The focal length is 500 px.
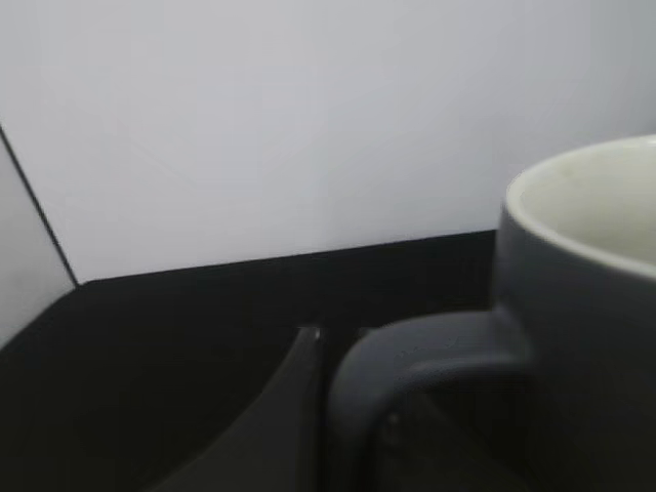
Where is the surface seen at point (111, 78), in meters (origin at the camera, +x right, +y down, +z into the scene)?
(-0.173, -0.120, 0.406)

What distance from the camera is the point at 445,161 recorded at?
447 mm

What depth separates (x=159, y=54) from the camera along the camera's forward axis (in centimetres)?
39.8

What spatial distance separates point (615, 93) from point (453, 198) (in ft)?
0.511

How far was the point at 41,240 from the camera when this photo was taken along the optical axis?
461mm

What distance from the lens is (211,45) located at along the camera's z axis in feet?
1.297

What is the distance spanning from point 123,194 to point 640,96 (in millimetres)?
453

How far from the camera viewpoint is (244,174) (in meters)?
0.447

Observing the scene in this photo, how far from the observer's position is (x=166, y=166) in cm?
44.2

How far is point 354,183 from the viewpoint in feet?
1.489

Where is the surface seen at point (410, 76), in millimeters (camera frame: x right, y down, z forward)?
(67, -124, 411)

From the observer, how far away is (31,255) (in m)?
0.453

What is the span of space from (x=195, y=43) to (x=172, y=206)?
14.5 cm

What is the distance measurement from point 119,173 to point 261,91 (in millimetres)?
147

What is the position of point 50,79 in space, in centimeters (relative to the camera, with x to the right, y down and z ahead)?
(-22.1, -11.9, 40.5)

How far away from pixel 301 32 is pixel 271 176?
4.86 inches

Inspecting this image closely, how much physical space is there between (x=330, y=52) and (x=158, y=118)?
0.152 metres

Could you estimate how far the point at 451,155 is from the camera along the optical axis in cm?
44.5
